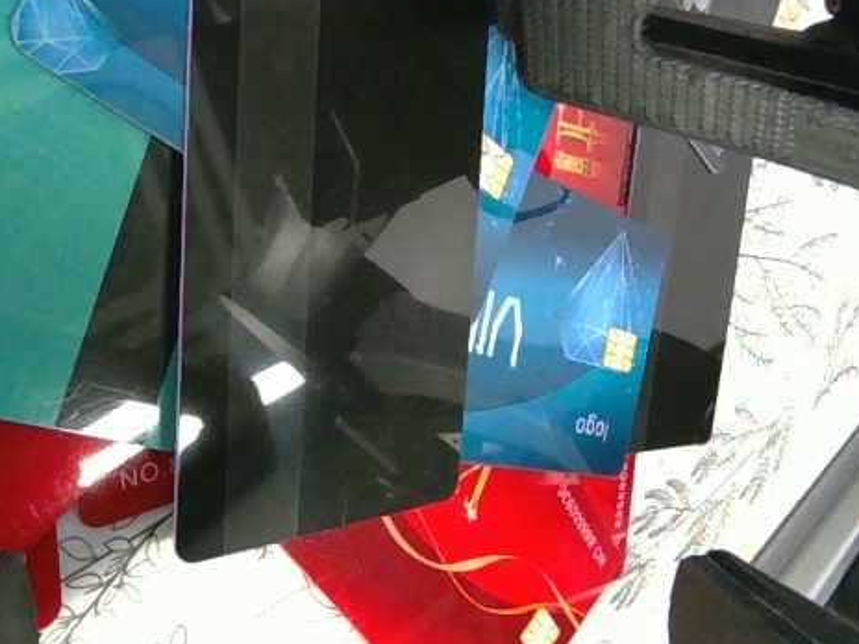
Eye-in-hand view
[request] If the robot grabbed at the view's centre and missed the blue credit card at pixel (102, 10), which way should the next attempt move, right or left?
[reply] left
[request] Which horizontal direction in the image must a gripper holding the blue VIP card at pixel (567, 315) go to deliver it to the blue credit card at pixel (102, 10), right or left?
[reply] left
